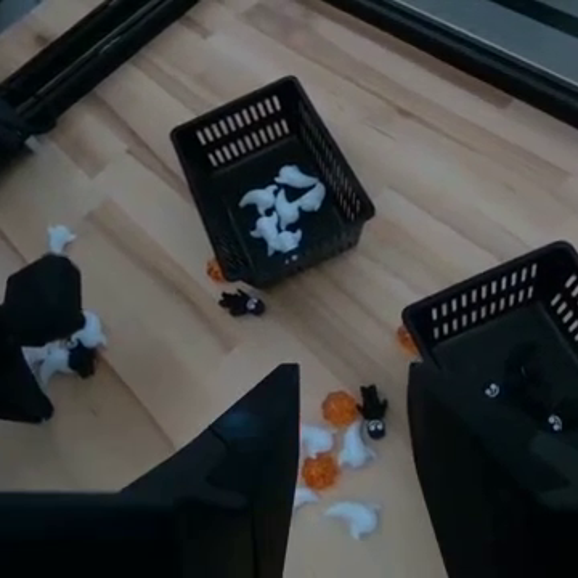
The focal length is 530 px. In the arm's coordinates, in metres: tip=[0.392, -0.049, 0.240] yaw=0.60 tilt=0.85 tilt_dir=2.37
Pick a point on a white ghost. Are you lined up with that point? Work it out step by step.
White ghost: at (360, 514)
Spot straight below the gripper: (411, 495)
Error right in the image ≈ -0.032 m
Error up in the image ≈ -0.011 m
Image right, in the arm's axes = (cos(yaw), sin(yaw)) = (cos(0.60), sin(0.60)) = (0.825, 0.565)
Image up, in the arm's axes = (-sin(yaw), cos(yaw)) = (-0.565, 0.825)
Move = error right * image right + error up * image up = -0.032 * (0.825, 0.565) + (-0.011) * (-0.565, 0.825) = (-0.020, -0.027) m
New position = tip + move = (0.392, -0.049) + (-0.020, -0.027) = (0.372, -0.076) m
Length of the move = sqrt((-0.020)^2 + (-0.027)^2) = 0.034 m
Lined up (within 0.02 m)? 0.034 >= 0.02, so no
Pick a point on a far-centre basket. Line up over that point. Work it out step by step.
Far-centre basket: at (264, 134)
Spot straight below the gripper: (411, 495)
Error right in the image ≈ -0.097 m
Error up in the image ≈ 0.292 m
Image right, in the arm's axes = (cos(yaw), sin(yaw)) = (cos(0.60), sin(0.60)) = (0.825, 0.565)
Image up, in the arm's axes = (-sin(yaw), cos(yaw)) = (-0.565, 0.825)
Move = error right * image right + error up * image up = -0.097 * (0.825, 0.565) + 0.292 * (-0.565, 0.825) = (-0.245, 0.186) m
New position = tip + move = (0.392, -0.049) + (-0.245, 0.186) = (0.147, 0.137) m
Length of the move = sqrt((-0.245)^2 + 0.186^2) = 0.308 m
Lined up already (within 0.02 m)? 0.308 >= 0.02, so no
